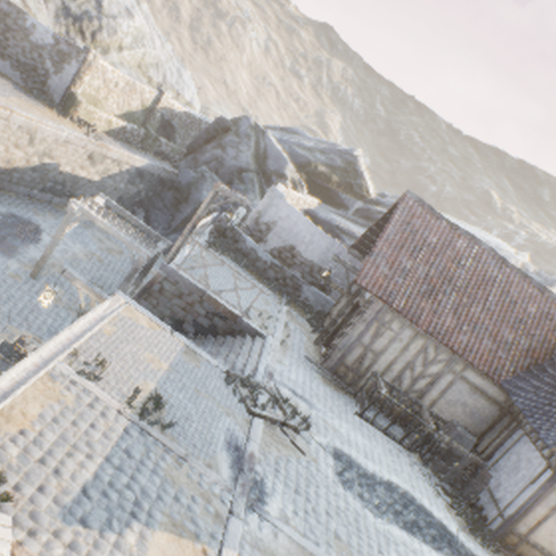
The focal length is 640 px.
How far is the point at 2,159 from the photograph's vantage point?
24.8 m

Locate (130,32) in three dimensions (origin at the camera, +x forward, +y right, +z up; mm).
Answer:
(39518, -9510, 15422)

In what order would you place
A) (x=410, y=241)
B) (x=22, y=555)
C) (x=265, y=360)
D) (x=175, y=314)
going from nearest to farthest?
(x=22, y=555)
(x=265, y=360)
(x=175, y=314)
(x=410, y=241)

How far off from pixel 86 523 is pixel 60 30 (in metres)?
32.6

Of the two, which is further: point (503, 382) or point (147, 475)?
point (503, 382)

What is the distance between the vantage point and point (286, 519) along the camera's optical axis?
11.5m

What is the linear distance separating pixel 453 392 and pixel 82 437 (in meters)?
14.0

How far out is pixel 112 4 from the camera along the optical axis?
3912 centimetres

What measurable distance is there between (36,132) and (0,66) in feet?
20.5

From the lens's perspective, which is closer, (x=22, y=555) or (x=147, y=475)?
(x=22, y=555)

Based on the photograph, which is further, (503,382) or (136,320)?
(503,382)

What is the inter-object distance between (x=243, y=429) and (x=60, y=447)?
519cm

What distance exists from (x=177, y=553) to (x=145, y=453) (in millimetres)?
1973

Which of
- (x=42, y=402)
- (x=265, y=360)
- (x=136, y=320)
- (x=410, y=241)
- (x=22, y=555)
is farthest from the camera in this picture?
(x=410, y=241)

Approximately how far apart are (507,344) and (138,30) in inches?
1238

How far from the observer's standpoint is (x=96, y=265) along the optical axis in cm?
2534

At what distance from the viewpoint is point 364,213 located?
40834 millimetres

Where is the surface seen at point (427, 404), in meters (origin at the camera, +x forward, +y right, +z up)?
(20.82, 4.55, -4.00)

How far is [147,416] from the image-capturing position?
11.1 m

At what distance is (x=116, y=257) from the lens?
2768 cm

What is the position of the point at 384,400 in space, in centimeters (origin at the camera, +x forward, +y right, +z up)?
(2039, 315, -383)

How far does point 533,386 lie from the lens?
64.5 ft

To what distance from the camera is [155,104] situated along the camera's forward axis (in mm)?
34680
